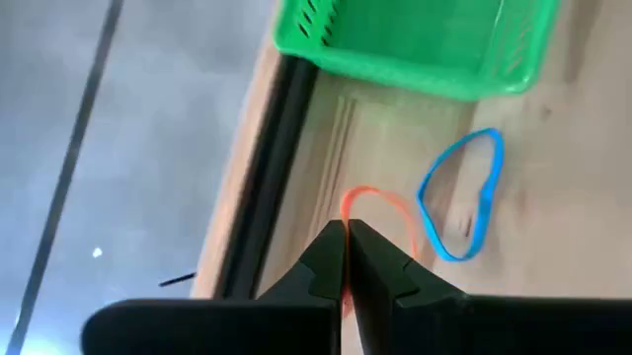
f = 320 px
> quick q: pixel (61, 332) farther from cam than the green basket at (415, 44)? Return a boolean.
true
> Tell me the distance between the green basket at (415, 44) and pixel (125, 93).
It's about 57.0 inches.
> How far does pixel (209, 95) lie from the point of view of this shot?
Around 47.2 inches.
